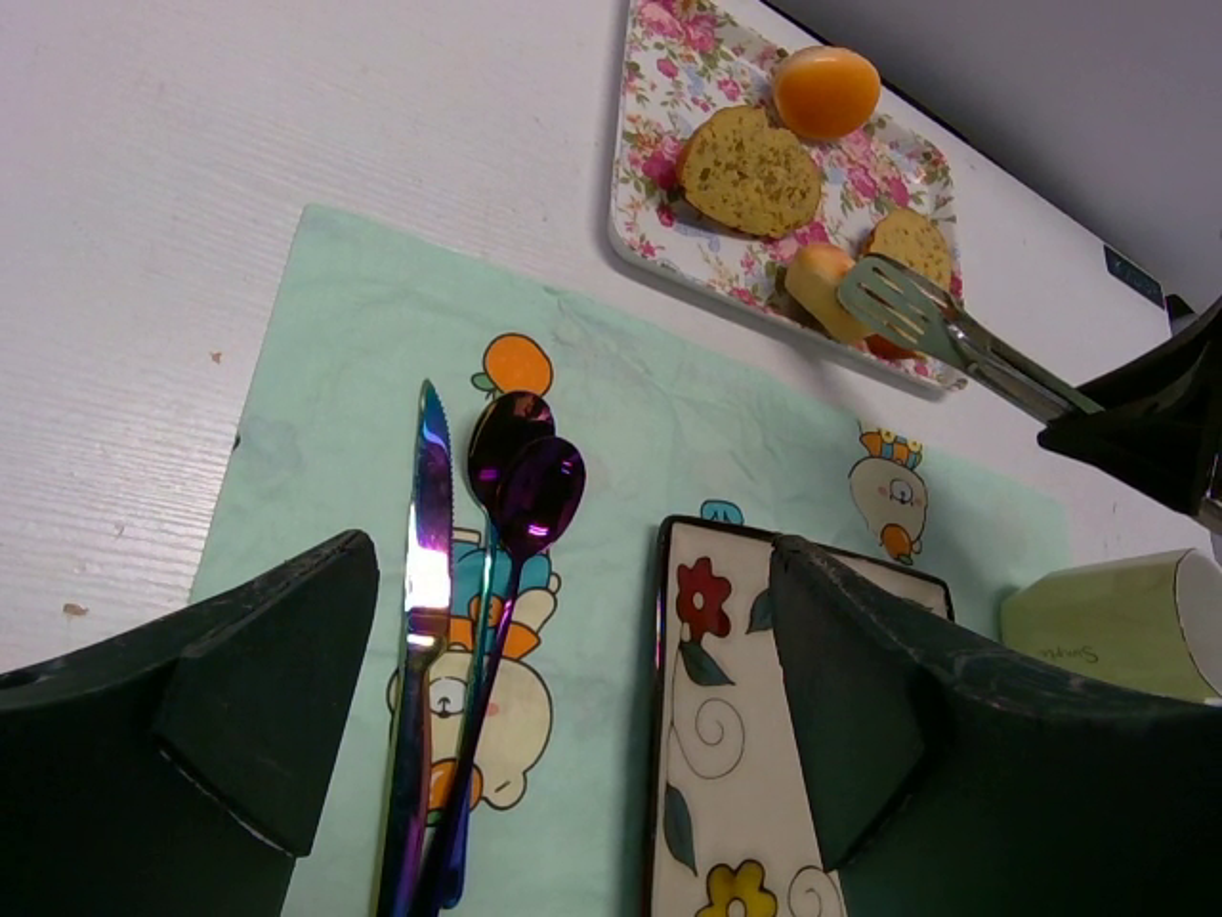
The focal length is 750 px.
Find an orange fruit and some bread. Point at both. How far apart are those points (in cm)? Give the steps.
Orange fruit: at (825, 86), depth ~ 47.7 cm
Bread: at (749, 176), depth ~ 42.9 cm
Offset across the image ~ 9.7 cm
Depth offset = 47.7 - 42.9 = 4.8 cm
Total distance = sqrt(offset across the image**2 + depth offset**2) = sqrt(9.7**2 + 4.8**2) = 10.8 cm
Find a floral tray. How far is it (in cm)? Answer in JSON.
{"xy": [694, 62], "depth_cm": 47.8}
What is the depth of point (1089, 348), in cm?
66.2
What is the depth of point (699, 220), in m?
0.44
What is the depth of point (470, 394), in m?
0.34
